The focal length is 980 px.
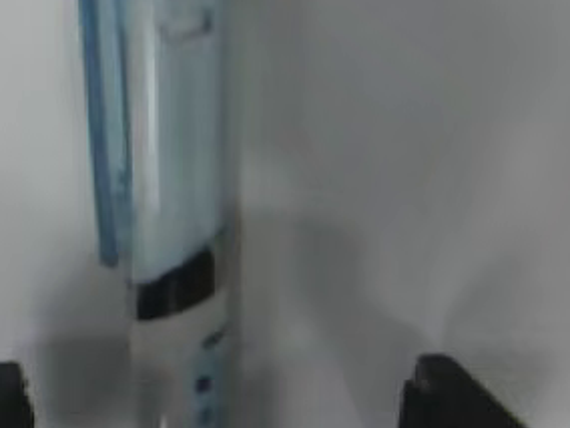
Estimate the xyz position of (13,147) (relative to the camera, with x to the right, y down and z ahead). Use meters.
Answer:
(-0.032, -0.008, 0.113)

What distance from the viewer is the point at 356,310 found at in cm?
12.2

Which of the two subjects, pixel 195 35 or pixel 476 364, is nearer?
pixel 195 35

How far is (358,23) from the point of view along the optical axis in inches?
4.25

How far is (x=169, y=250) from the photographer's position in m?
0.11

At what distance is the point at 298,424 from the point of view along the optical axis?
129mm

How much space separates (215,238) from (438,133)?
0.03 metres

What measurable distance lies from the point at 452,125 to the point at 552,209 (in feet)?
0.05

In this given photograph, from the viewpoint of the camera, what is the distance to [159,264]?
0.356ft

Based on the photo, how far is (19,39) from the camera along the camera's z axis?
107 mm

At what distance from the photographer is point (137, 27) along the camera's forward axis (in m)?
0.10

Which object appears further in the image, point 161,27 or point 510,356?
point 510,356

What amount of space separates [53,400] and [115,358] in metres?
0.01

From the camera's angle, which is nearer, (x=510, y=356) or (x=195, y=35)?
(x=195, y=35)

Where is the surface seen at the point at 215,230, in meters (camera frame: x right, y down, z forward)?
(-0.008, 0.002, 0.110)

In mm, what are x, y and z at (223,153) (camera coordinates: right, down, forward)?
(-7, -7, 110)

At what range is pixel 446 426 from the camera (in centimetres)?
10.0

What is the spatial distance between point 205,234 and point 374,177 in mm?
21

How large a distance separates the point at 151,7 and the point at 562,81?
0.05 meters

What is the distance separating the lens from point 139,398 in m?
0.12

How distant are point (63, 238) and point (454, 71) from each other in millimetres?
50
